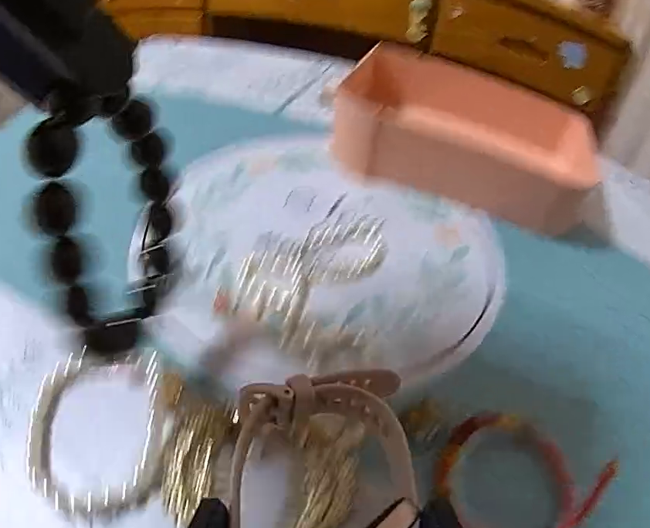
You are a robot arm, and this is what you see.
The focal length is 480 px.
What's the depth of point 236,210 in this frame?
26.2 centimetres
Does point 212,492 fall at a range of less than 30 centimetres from the camera? (yes/no)
yes
From where the camera stands, is point 316,367 or point 330,293 closer?
point 316,367
depth of point 351,300
22.0 centimetres
In this picture, how far from the camera is point 636,499?
15.7 centimetres
How much is the distance from point 351,300 to point 15,154?
29.4 centimetres
